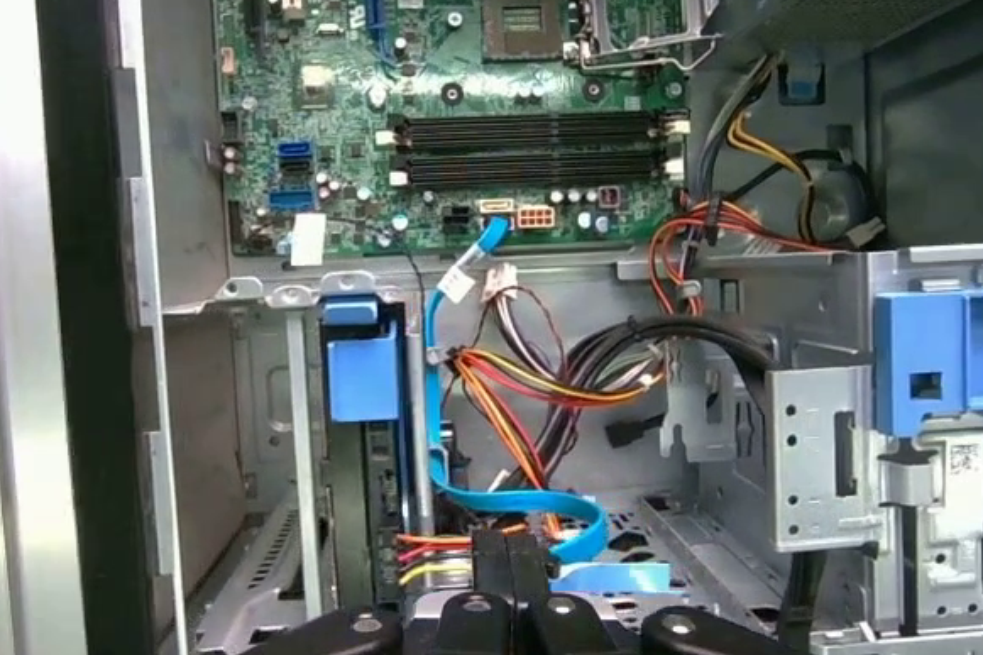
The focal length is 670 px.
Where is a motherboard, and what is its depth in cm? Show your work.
Position in the image: (484, 55)
Endpoints: (219, 71), (684, 71)
Apparent span = 684 - 219 = 465 px
True span: about 24.3 cm
Depth = focal length * true span / apparent span = 670 * 24.3 / 465 = 35.0 cm
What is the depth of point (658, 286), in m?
0.35
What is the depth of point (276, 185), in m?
0.35
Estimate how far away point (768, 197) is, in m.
0.37
